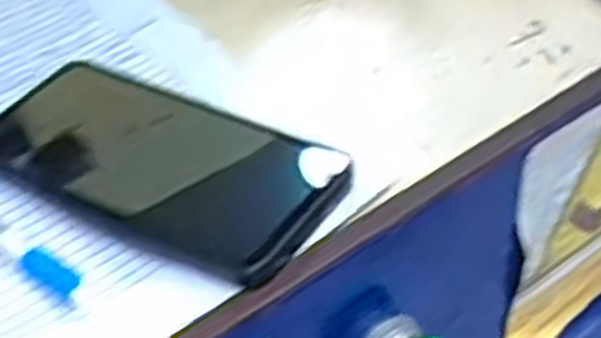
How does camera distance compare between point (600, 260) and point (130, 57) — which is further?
point (600, 260)

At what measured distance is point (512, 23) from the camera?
495mm

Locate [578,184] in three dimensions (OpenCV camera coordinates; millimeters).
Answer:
(137, 8, 489)

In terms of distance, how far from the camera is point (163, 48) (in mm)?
506

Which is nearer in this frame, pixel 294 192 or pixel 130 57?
pixel 294 192

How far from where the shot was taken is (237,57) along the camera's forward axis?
0.50m

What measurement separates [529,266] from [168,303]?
0.20 meters

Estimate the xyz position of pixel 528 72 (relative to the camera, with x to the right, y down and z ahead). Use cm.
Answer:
(10.8, -4.6, 47.1)

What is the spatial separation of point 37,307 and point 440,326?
20.3 centimetres

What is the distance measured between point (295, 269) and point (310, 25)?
0.17 metres

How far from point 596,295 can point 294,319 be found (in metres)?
0.18

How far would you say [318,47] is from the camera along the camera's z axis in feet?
1.64

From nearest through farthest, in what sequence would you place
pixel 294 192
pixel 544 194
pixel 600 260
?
pixel 294 192 < pixel 544 194 < pixel 600 260

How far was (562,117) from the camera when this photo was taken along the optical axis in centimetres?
43.2

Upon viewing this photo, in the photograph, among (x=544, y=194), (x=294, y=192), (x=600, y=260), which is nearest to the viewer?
(x=294, y=192)

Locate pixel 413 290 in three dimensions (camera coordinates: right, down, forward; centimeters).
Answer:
(5.4, 5.8, 48.0)

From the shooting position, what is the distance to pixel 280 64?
19.44 inches

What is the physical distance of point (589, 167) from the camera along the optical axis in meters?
0.49

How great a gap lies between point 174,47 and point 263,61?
4.6 cm

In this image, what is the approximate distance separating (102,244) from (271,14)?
0.17 meters

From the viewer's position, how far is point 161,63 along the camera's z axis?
499 millimetres

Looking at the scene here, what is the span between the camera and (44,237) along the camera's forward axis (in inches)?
16.39
